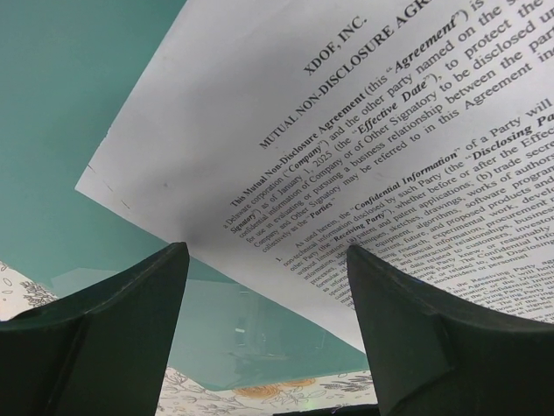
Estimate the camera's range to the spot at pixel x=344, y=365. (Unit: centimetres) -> 22.7 centimetres.
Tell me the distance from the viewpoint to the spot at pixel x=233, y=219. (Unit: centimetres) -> Depth: 14.3 centimetres.
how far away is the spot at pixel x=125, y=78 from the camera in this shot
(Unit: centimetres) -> Somewhere near 10.6 centimetres.
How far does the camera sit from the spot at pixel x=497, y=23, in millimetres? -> Its depth is about 89 millimetres.
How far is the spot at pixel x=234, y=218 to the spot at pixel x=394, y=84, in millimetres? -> The distance is about 78 millimetres.
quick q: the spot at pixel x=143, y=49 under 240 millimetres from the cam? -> Yes.
